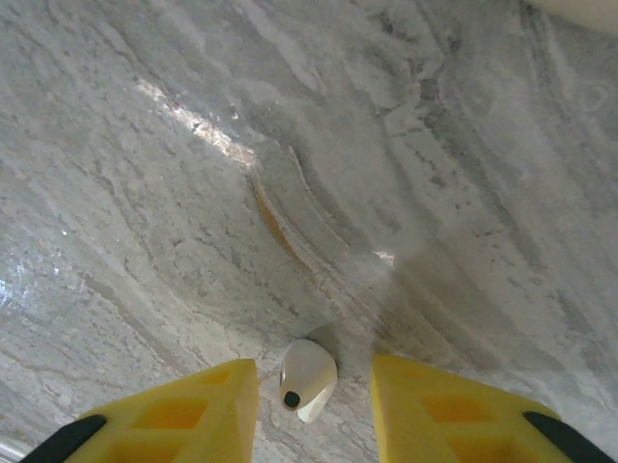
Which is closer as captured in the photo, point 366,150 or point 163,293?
point 366,150

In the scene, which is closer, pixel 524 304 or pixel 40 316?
pixel 524 304

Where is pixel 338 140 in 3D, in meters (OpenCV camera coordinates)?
(0.005, -0.017, 0.069)

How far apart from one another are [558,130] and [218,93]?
0.058 metres

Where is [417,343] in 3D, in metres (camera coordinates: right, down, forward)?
(0.026, 0.027, 0.091)

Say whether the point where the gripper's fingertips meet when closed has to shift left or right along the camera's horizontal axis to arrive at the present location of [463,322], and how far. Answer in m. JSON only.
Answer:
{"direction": "right", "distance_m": 0.034}

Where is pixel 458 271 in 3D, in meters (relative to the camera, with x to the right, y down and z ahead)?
(0.031, 0.008, 0.079)

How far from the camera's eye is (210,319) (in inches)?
3.96

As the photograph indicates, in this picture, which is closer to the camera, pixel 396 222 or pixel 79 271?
pixel 396 222

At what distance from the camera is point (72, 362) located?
4.90 inches

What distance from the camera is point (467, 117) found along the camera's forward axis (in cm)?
6.3

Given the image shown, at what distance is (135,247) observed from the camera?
92 millimetres

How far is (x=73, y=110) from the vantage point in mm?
76

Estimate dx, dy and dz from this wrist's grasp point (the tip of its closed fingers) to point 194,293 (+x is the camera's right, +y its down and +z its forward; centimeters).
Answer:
(-3.1, -2.0, 0.3)

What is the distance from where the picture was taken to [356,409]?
0.109m

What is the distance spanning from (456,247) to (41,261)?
0.106m

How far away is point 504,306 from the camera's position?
0.265 ft

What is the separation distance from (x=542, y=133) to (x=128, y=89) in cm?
7.4

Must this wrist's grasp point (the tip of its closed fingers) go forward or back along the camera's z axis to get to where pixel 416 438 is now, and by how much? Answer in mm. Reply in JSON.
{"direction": "back", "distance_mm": 36}

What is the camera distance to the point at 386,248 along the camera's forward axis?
0.259 feet

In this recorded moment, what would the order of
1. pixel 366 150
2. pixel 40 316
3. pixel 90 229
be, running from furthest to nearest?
pixel 40 316 → pixel 90 229 → pixel 366 150

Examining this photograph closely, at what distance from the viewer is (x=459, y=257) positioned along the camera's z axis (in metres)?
0.077

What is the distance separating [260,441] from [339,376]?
0.047 m

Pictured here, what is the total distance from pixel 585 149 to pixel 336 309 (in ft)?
0.191

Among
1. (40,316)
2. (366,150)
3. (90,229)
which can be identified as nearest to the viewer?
(366,150)

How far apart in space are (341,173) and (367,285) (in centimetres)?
2.8

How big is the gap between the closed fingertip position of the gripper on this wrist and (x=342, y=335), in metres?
0.012
